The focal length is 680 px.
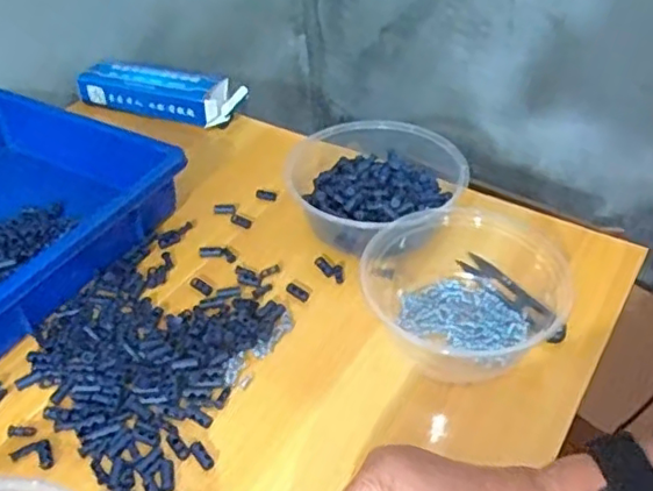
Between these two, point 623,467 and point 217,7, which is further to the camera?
point 217,7

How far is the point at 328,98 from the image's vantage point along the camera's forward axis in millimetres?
1140

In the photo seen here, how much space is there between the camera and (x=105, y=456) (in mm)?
416

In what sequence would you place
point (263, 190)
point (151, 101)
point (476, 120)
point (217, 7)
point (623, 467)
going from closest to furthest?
1. point (623, 467)
2. point (263, 190)
3. point (151, 101)
4. point (217, 7)
5. point (476, 120)

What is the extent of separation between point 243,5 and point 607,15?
485mm

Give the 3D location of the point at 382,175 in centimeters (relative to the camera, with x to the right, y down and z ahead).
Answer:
(4.7, -5.9, 56.7)

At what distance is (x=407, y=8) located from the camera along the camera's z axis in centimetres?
98.0

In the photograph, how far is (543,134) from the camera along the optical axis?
3.248 ft

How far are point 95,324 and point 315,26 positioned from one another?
2.398 feet

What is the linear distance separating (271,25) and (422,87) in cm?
24.9

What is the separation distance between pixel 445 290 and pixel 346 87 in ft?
2.205

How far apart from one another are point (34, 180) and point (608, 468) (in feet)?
1.790

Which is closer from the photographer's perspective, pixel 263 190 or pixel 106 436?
pixel 106 436

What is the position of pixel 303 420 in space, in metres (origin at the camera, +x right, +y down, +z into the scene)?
(-0.015, 0.113, 0.440)

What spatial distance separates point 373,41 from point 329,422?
740 millimetres

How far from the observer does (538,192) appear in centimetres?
104.8

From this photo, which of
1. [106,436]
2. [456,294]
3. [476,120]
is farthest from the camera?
[476,120]

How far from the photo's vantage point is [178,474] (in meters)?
0.407

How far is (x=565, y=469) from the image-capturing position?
0.299m

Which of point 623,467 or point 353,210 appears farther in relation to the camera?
point 353,210

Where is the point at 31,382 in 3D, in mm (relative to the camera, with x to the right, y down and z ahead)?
(-201, 93, 463)

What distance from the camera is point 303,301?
1.691ft

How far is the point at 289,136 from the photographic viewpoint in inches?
27.49
